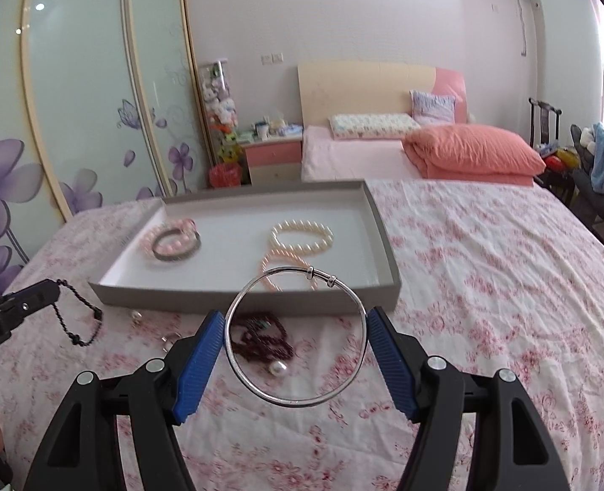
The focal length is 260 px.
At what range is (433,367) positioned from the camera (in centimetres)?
6.9

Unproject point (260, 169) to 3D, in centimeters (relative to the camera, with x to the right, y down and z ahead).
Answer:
(-32.5, -59.1, 197.1)

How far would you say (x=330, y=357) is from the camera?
7.23 inches

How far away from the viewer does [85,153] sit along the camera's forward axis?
82.9 cm

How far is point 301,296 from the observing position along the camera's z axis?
198 millimetres

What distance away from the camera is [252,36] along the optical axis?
160.6cm

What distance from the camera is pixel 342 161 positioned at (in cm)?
135.4

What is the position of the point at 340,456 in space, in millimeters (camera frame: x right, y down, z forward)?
(25, 131, 121)

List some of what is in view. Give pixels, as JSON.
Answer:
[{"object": "strand", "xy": [78, 316]}, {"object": "thin silver bangle", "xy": [295, 337]}]

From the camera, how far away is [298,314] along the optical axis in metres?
0.213

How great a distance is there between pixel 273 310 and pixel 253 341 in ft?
0.105

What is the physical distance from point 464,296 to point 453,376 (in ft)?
0.586

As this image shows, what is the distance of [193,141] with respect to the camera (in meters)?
1.872

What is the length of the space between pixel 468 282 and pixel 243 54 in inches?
90.04

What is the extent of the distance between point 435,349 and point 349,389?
7.5 centimetres

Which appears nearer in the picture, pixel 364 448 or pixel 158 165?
pixel 364 448

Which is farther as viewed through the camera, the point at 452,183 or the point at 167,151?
the point at 167,151

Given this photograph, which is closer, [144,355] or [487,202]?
[144,355]
